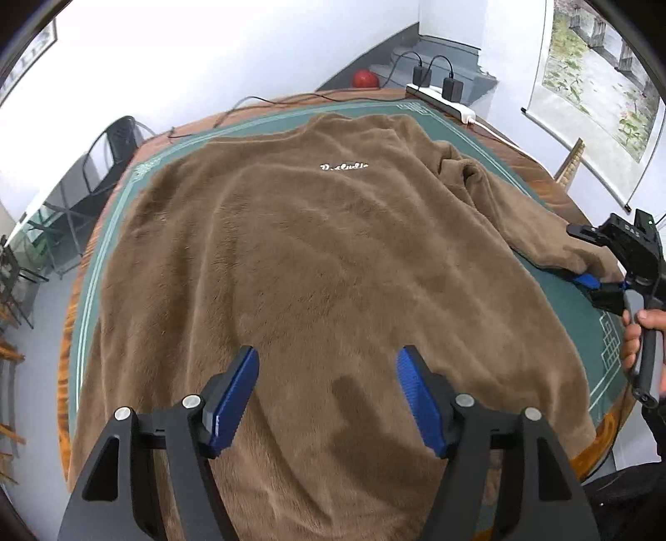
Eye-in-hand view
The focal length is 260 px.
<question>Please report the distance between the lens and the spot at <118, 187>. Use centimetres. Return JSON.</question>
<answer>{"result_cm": 41.8}</answer>
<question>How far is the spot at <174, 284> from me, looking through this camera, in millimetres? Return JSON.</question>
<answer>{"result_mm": 223}</answer>
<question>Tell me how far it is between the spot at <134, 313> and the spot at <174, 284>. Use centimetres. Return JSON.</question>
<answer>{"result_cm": 5.2}</answer>
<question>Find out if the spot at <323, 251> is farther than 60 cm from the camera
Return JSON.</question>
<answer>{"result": false}</answer>
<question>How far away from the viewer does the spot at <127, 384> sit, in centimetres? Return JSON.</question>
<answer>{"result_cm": 15.8}</answer>
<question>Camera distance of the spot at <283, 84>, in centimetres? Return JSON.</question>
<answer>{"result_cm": 150.8}</answer>
